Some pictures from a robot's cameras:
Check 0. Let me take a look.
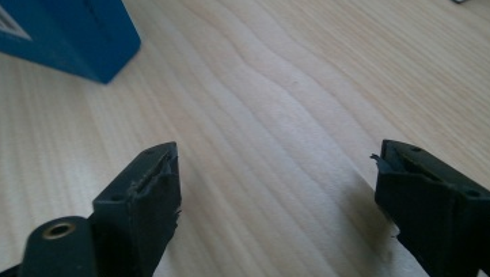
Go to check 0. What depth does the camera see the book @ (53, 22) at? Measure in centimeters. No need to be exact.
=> The camera is 10 cm from the book @ (53, 22).
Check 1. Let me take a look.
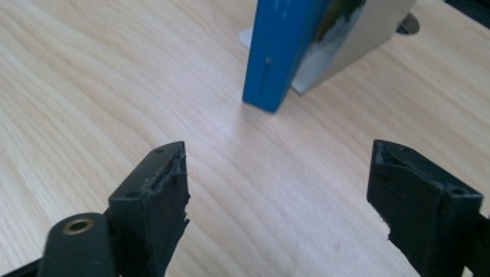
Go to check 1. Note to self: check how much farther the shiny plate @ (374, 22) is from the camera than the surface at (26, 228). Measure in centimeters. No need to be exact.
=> 6 cm, approximately.
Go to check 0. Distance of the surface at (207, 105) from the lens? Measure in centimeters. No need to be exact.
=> Close to 13 cm.
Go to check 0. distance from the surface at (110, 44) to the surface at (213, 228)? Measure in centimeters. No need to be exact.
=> roughly 9 cm
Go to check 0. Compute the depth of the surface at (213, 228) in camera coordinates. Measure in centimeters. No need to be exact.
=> Around 10 cm.
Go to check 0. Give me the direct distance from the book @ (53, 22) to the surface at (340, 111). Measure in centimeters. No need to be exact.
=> About 11 cm apart.
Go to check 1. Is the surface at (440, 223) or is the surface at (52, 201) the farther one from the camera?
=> Probably the surface at (52, 201).
